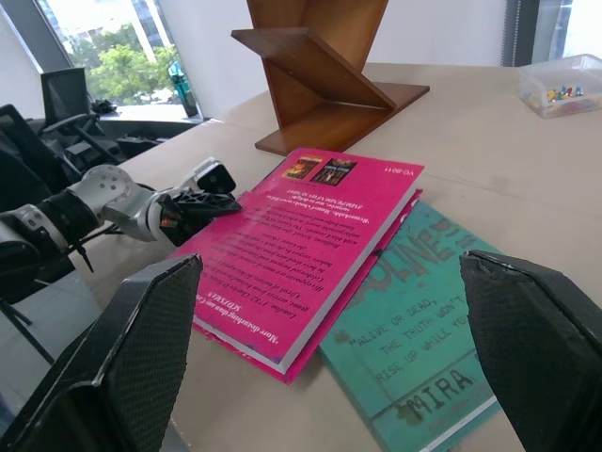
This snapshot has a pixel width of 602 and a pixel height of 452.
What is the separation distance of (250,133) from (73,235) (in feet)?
1.263

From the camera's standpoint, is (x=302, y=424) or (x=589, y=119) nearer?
(x=302, y=424)

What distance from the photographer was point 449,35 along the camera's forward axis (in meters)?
0.829

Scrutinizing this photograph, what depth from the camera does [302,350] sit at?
272 millimetres

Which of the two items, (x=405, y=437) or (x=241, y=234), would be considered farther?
(x=241, y=234)

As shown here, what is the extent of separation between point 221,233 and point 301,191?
0.096m

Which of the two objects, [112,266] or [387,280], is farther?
[112,266]

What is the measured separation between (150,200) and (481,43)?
31.00 inches

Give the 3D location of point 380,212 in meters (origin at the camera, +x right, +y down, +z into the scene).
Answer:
(0.078, -0.014, 0.344)

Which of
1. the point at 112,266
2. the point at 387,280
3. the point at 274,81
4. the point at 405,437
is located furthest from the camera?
the point at 274,81

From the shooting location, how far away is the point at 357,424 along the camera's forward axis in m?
0.247

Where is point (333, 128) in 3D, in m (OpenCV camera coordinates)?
(0.062, -0.164, 0.613)

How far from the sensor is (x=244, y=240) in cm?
36.5

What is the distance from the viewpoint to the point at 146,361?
67 millimetres

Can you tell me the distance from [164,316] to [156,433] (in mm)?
22

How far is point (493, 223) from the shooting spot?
0.367 metres

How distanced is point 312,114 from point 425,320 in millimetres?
491

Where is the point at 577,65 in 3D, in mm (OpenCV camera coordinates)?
(402, -233, 524)

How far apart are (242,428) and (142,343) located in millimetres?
234

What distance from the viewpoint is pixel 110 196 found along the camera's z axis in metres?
0.435

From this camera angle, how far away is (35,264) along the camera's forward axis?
37.7 centimetres

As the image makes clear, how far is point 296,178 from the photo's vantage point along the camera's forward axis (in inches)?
16.75

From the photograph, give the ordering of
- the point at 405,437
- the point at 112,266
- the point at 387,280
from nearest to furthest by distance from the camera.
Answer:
the point at 405,437, the point at 387,280, the point at 112,266
